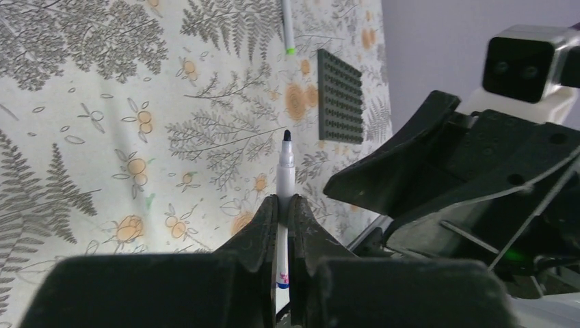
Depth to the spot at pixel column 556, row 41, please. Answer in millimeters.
171 mm.
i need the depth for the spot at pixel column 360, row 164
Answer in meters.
About 0.181 m from the camera.
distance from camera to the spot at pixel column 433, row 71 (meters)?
About 0.648 m.
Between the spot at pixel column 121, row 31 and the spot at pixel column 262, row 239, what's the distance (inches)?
Looks like 7.7 in.
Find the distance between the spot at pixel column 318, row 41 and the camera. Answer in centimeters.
The spot at pixel column 318, row 41 sits about 41.4 cm away.
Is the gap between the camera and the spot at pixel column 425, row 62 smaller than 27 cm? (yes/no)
No.
